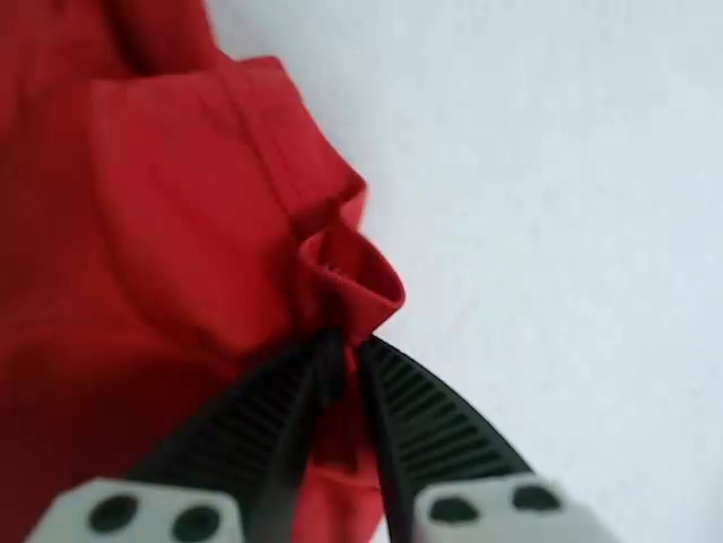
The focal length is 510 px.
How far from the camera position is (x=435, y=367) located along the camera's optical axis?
0.162 m

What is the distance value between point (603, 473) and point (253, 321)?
4.92 inches

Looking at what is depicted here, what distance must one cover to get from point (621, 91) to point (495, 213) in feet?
0.168

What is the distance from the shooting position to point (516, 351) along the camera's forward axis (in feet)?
0.534

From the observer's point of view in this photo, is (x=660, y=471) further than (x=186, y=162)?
Yes

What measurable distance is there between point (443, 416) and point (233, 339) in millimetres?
65

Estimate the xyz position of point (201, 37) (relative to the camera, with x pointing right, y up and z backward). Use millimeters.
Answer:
(-44, 60, -132)

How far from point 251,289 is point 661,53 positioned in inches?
5.43

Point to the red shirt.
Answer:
(147,226)

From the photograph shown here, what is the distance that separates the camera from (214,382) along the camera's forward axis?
0.140 m

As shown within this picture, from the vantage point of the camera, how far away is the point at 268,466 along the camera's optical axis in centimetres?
8.5

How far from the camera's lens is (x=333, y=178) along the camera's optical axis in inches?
5.69

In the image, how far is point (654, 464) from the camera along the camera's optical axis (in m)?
0.170

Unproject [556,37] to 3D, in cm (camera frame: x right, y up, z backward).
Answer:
(5.4, 6.8, -14.9)

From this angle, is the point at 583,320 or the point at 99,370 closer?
the point at 99,370

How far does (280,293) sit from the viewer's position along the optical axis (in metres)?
0.143

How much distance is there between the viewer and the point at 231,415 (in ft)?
0.320

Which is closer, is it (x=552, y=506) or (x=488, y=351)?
(x=552, y=506)
